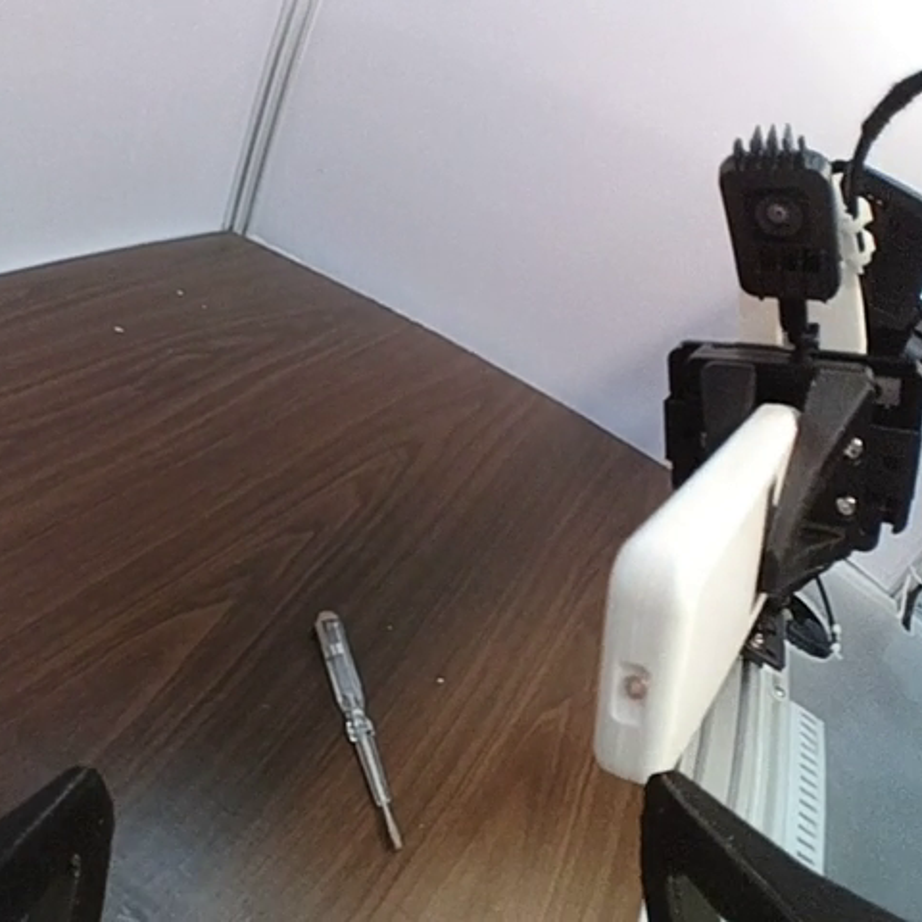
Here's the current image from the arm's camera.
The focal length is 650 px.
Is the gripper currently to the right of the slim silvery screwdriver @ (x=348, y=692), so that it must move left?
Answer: yes
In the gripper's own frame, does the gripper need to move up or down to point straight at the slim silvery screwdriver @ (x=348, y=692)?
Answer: down
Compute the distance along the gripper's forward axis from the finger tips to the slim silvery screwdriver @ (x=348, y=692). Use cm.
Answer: 17.5 cm
